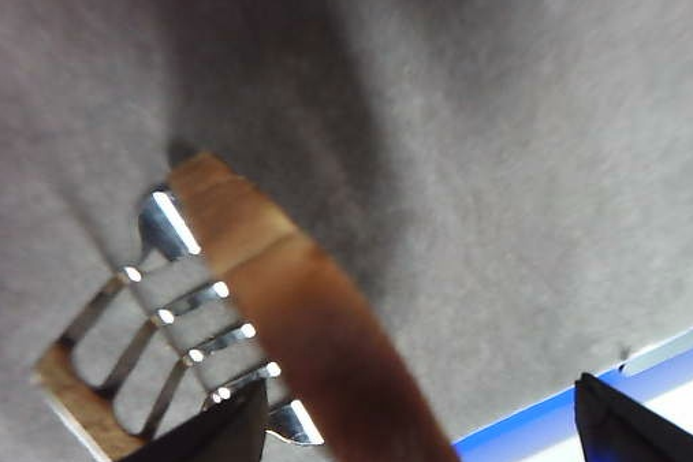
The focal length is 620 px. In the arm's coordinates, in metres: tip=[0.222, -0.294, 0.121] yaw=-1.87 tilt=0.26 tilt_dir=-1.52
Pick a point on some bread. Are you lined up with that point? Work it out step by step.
Bread: pixel (345, 354)
Where the gripper would land: (422, 396)
Offset right in the image ≈ -0.018 m
Offset up in the image ≈ 0.020 m
Image right, in the arm's axes = (cos(yaw), sin(yaw)) = (cos(-1.87), sin(-1.87)) = (-0.295, -0.956)
Image up, in the arm's axes = (-sin(yaw), cos(yaw)) = (0.956, -0.295)
Move = offset right * image right + offset up * image up = -0.018 * (-0.295, -0.956) + 0.020 * (0.956, -0.295) = (0.024, 0.011) m
Target = tip + move = (0.222, -0.294) + (0.024, 0.011) = (0.246, -0.283) m
Length of the move = sqrt(0.024^2 + 0.011^2) = 0.026 m
Lined up (within 0.02 m)? 0.026 >= 0.02, so no
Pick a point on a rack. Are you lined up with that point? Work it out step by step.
Rack: pixel (140, 354)
Where the gripper would land: (422, 396)
Offset right in the image ≈ -0.078 m
Offset up in the image ≈ -0.026 m (measured parallel to the ground, though from here the point appears above the landing spot)
Image right, in the arm's axes = (cos(yaw), sin(yaw)) = (cos(-1.87), sin(-1.87)) = (-0.295, -0.956)
Image up, in the arm's axes = (-sin(yaw), cos(yaw)) = (0.956, -0.295)
Move = offset right * image right + offset up * image up = -0.078 * (-0.295, -0.956) + (-0.026) * (0.956, -0.295) = (-0.002, 0.082) m
Target = tip + move = (0.222, -0.294) + (-0.002, 0.082) = (0.220, -0.212) m
Length of the move = sqrt((-0.002)^2 + 0.082^2) = 0.082 m
Lined up (within 0.02 m)? 0.082 >= 0.02, so no
